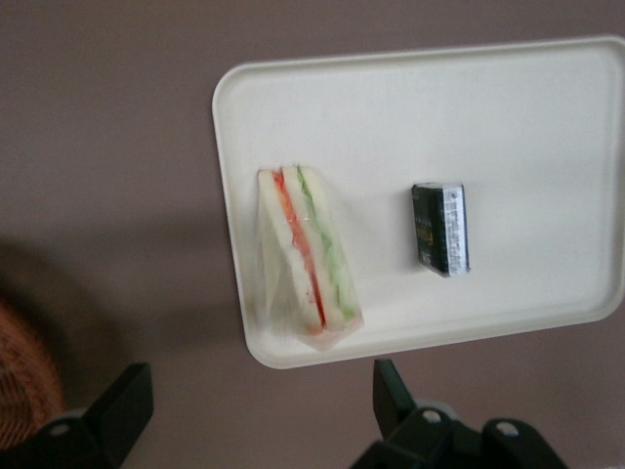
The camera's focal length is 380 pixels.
the tray at (508, 116) camera depth (mm) = 352
the surface at (472, 277) distance to camera (mm) = 378
the sandwich at (307, 250) z distance from camera (mm) = 291
the surface at (477, 421) depth value (mm) = 410
distance from camera to the surface at (80, 156) (mm) = 317
camera depth of the surface at (444, 374) (mm) = 395
